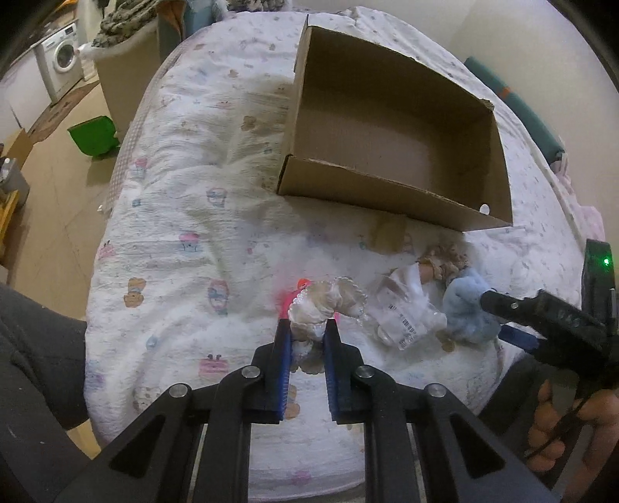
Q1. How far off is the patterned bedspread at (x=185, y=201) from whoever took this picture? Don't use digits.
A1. two hundred six millimetres

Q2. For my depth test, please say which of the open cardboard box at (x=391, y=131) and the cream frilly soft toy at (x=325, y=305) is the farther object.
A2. the open cardboard box

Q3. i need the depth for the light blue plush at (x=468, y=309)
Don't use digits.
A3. one hundred eighty-nine millimetres

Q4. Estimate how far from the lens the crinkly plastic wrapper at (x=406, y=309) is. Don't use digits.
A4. one hundred ninety-two millimetres

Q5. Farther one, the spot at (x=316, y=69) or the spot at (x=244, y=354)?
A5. the spot at (x=316, y=69)

